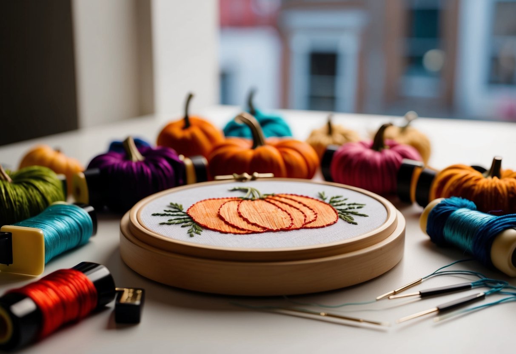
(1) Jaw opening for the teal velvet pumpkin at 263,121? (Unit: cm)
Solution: ~5.2 cm.
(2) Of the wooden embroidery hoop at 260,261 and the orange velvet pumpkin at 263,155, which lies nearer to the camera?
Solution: The wooden embroidery hoop.
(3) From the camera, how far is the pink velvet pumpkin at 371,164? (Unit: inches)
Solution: ~24.4 in.
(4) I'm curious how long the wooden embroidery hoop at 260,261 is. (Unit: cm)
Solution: ~15.2 cm.
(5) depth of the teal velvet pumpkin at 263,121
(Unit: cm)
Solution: ~72.9 cm.
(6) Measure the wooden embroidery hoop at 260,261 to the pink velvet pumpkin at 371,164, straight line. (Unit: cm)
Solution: ~18.0 cm.
